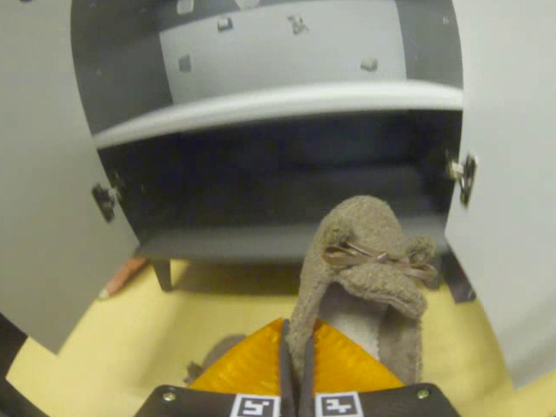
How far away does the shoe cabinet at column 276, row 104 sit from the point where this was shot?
28.1 centimetres.

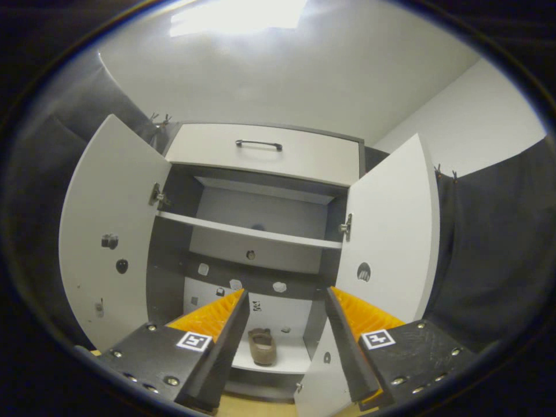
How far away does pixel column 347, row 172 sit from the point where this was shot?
42.7 centimetres.

